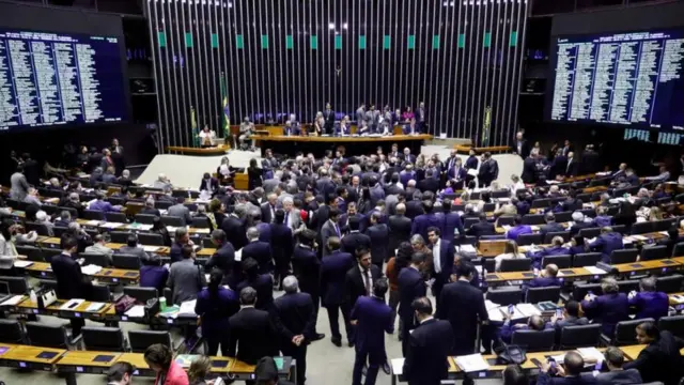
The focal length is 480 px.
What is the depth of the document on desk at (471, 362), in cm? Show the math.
Opposite edges: (457, 365), (487, 361)
Physical span: about 27.4 cm
Apparent span = sqrt((487 - 457)^2 + (365 - 361)^2) = 30 px
Depth = focal length * physical span / apparent span = 480 * 27.4 / 30 = 438.4 cm
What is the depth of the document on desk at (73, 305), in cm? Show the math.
Opposite edges: (59, 309), (84, 299)
Physical span: about 30.1 cm
Apparent span = sqrt((84 - 59)^2 + (309 - 299)^2) = 27 px
Depth = focal length * physical span / apparent span = 480 * 30.1 / 27 = 535.1 cm
